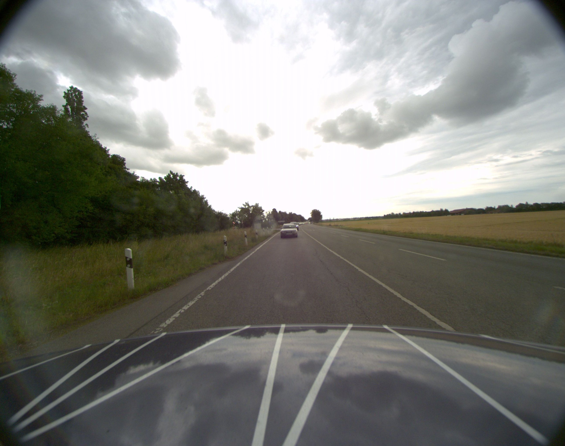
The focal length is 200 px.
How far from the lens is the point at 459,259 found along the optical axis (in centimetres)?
798

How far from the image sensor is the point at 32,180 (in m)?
9.27

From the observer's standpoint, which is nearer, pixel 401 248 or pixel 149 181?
pixel 401 248

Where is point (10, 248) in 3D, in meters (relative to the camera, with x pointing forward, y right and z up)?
(10.40, -14.32, -1.22)

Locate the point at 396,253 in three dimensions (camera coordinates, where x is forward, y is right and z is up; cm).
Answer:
(979, 557, -137)

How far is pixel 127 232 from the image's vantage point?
1658 centimetres

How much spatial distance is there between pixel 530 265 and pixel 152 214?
24.2 metres

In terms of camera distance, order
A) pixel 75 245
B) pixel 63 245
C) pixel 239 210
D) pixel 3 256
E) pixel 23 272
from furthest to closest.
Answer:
pixel 239 210
pixel 75 245
pixel 63 245
pixel 3 256
pixel 23 272

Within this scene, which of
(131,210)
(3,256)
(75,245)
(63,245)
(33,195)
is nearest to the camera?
(33,195)

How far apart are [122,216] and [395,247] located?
20165 millimetres

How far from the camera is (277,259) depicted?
903 cm

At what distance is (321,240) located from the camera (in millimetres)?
17345

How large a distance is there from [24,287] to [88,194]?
751 cm

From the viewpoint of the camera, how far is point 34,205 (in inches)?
368

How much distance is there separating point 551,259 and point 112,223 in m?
25.2

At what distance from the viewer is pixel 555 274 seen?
5603 millimetres

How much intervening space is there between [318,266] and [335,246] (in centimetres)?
595

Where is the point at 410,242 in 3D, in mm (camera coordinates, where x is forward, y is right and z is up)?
(14064, 8977, -1222)

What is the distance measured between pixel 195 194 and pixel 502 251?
40794 millimetres

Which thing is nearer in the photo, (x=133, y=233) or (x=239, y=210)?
(x=133, y=233)

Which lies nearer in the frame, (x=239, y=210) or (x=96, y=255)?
(x=96, y=255)

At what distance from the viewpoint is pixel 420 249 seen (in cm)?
1073

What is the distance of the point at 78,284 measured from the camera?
4987mm
